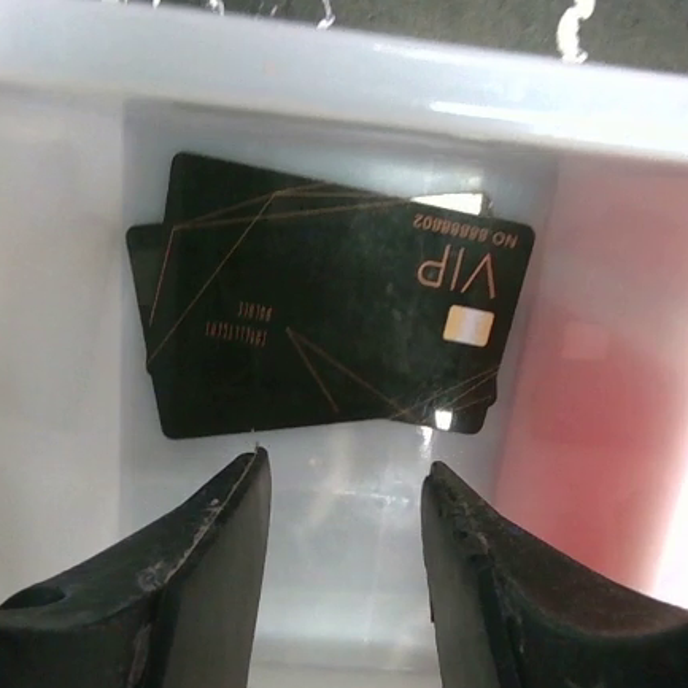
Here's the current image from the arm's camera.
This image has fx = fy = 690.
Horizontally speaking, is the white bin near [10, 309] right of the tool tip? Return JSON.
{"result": false}
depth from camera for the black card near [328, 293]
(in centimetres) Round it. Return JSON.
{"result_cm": 16}
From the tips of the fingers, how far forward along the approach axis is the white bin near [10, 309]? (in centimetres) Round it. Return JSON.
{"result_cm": 4}
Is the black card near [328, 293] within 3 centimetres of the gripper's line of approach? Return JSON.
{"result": true}
